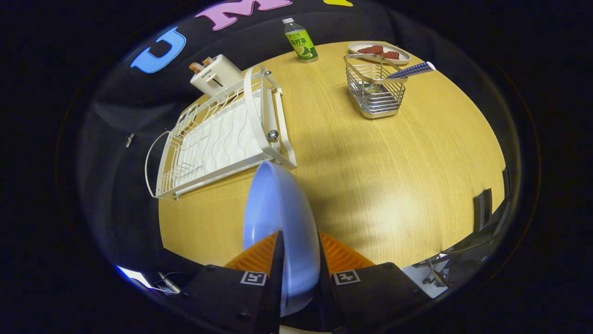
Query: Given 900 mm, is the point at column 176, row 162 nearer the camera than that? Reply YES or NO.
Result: YES
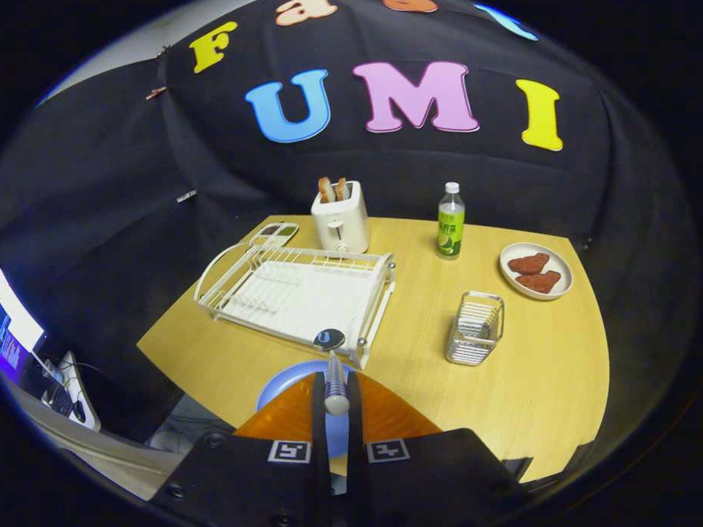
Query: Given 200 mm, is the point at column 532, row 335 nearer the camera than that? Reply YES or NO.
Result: NO
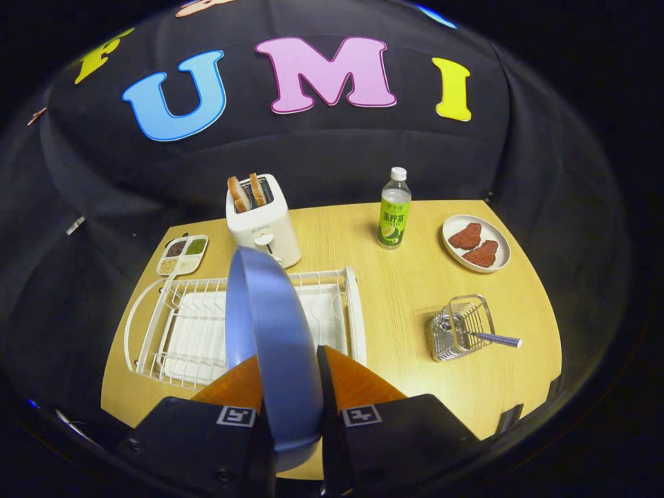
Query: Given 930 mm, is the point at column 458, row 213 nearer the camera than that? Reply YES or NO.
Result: YES
